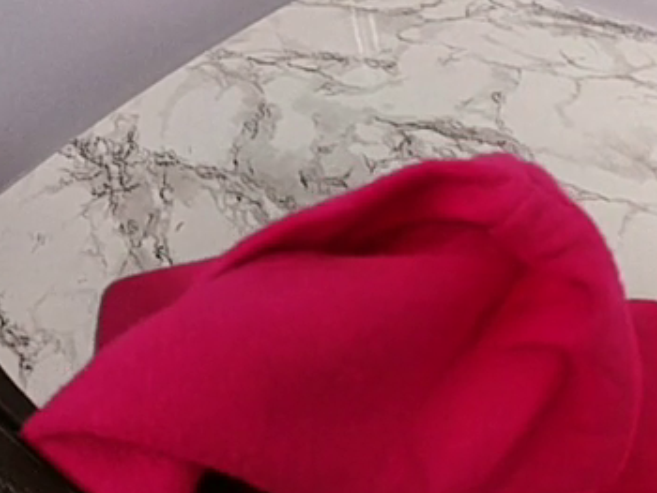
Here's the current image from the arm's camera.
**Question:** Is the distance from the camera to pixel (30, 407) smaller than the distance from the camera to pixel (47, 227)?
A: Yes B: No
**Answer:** A: Yes

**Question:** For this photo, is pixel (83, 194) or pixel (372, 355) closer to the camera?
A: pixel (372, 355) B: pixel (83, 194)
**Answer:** A: pixel (372, 355)

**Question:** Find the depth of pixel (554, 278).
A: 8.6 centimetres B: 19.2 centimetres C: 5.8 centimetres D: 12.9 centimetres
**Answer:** A: 8.6 centimetres

